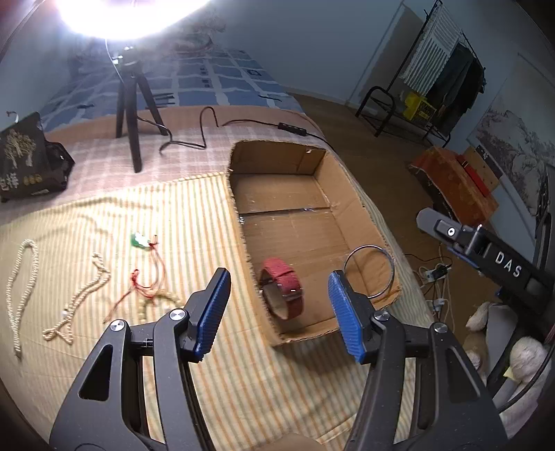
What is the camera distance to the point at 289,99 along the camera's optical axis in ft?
2.129

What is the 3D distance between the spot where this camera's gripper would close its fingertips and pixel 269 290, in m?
0.103

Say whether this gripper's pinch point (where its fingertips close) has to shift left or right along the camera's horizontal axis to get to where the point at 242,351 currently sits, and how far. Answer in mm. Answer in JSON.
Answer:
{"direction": "left", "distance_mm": 36}

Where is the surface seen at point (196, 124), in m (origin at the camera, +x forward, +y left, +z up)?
(0.395, 0.171, 0.197)

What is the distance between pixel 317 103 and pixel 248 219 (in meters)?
1.718

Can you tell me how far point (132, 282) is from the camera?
7.56 inches

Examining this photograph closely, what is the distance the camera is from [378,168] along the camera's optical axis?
1.233 meters

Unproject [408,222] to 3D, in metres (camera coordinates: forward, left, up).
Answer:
(0.990, -0.693, -0.020)

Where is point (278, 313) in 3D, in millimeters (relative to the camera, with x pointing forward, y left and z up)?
(211, 0, -101)

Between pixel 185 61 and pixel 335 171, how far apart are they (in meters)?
0.891

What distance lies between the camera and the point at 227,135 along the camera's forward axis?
1.302 ft

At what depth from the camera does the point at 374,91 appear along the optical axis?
162.1cm

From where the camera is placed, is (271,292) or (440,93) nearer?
(271,292)

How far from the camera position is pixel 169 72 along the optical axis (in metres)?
0.598

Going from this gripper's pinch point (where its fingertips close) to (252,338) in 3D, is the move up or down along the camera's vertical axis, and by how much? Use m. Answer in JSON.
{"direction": "down", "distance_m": 0.093}

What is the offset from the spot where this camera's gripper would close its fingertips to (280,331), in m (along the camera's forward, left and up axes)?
(0.081, -0.003, -0.089)

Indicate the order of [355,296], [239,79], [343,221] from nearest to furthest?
[355,296]
[343,221]
[239,79]

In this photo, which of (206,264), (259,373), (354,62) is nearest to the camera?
(259,373)

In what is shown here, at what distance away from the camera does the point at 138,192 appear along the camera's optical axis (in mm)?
257

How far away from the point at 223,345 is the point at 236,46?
5.444 ft

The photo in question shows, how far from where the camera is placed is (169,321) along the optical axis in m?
0.069

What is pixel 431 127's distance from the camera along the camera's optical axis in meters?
1.958

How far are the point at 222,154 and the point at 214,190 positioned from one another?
0.093 meters

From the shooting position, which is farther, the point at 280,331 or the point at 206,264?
the point at 206,264

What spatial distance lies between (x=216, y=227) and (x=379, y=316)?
0.231m

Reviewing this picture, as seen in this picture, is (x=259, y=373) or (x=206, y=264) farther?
(x=206, y=264)

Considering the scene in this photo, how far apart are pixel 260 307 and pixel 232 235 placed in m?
0.114
